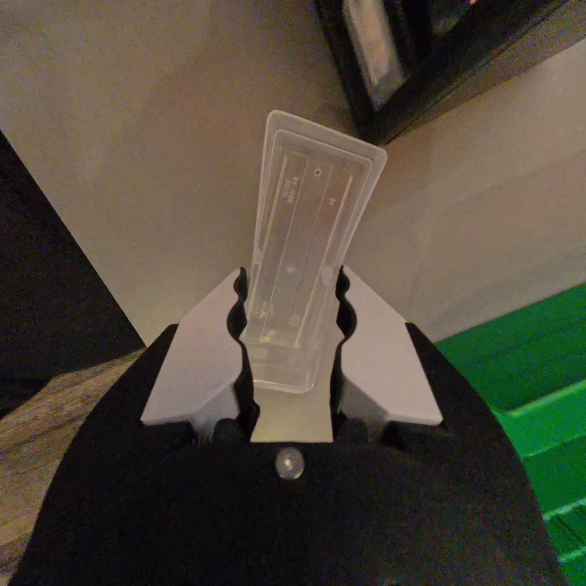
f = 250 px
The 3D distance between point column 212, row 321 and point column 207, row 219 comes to 131 millimetres.
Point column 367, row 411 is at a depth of 67 millimetres.
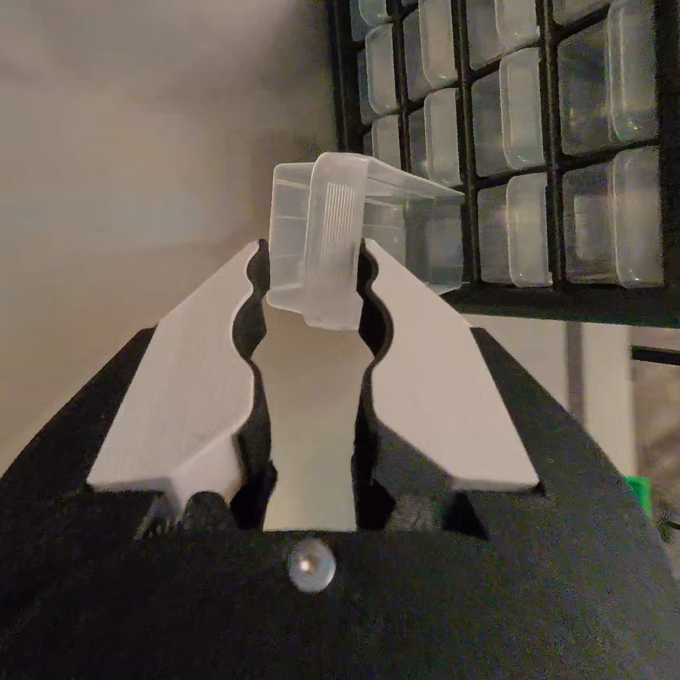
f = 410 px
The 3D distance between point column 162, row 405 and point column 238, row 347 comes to 20 millimetres.
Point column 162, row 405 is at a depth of 75 millimetres.
